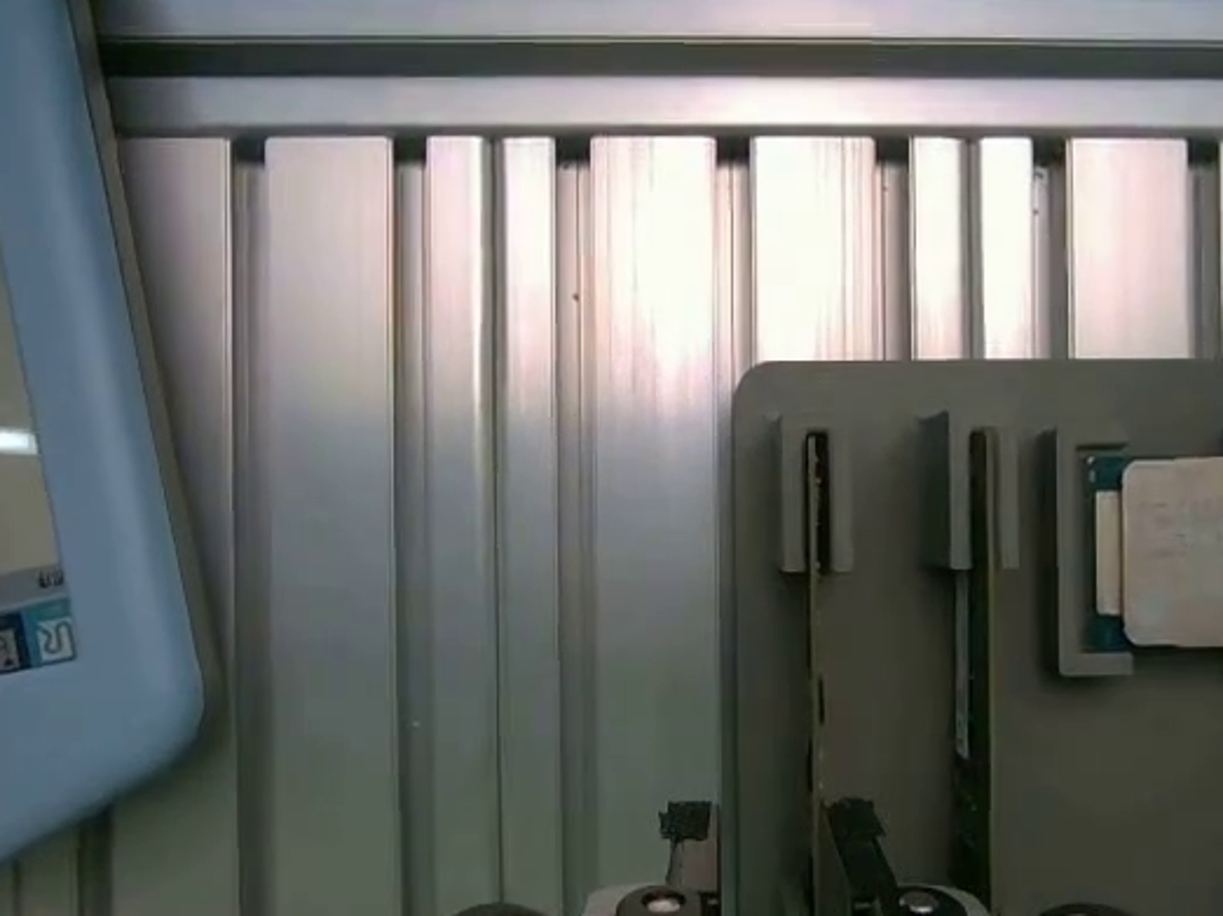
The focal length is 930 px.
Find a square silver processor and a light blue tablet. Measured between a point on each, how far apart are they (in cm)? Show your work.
Square silver processor: pixel (1214, 523), depth ≈ 21.0 cm
Light blue tablet: pixel (90, 650), depth ≈ 19.0 cm
Gap across the image ≈ 24.6 cm
Depth gap = 21.0 − 19.0 = 2.0 cm
Straight-line distance = √(gap across the image² + depth gap²) = √(24.6² + 2.0²) = 24.7 cm
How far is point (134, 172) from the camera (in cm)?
22.5
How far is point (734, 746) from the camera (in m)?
0.228
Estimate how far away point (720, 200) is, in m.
0.235
